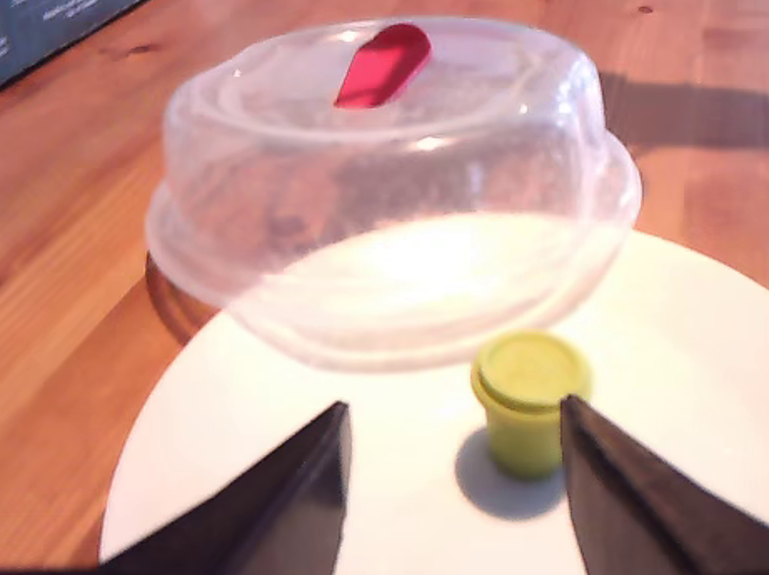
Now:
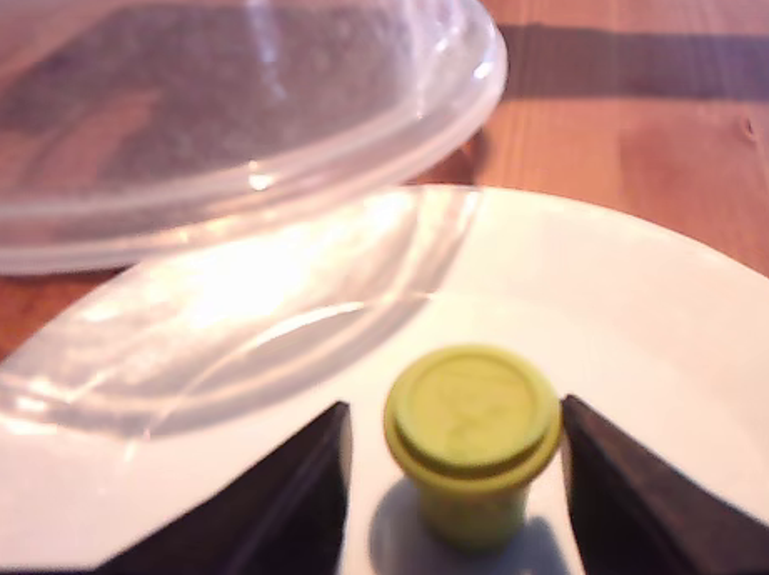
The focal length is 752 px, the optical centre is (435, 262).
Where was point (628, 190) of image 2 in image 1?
[688, 228]
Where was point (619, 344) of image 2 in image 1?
[657, 342]
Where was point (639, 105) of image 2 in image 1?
[707, 160]
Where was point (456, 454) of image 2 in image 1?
[515, 393]
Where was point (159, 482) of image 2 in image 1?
[314, 404]
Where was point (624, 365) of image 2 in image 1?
[659, 358]
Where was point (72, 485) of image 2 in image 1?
[259, 399]
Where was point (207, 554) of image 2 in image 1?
on the gripper
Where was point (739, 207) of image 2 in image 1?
out of view
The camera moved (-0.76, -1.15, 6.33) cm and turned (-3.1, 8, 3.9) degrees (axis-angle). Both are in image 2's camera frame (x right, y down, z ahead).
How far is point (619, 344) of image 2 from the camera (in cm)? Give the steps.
Same point in image 1: (657, 342)
Lens distortion: small
Corrected for the turn = (657, 342) rotated by (3.1, -8, -3.9) degrees = (549, 288)
Shift in x = 549 − 619 = -70 px
Pixels from centre = 549 − 435 = 114 px
Depth = (focal length × move right − pixels from centre × move ahead) / shift = (752 × (-0.76) − 114 × 6.33) / (-70) = (-571.52 − 721.62) / (-70) = -1293.14 / (-70) = 18.5 cm
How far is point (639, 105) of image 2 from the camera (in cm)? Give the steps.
Same point in image 1: (707, 160)
Lens distortion: small
Corrected for the turn = (707, 160) rotated by (3.1, -8, -3.9) degrees = (587, 109)
Shift in x = 587 − 639 = -52 px
Pixels from centre = 587 − 435 = 152 px
Depth = (focal length × move right − pixels from centre × move ahead) / shift = (752 × (-0.76) − 152 × 6.33) / (-52) = (-571.52 − 962.16) / (-52) = -1533.68 / (-52) = 29.5 cm
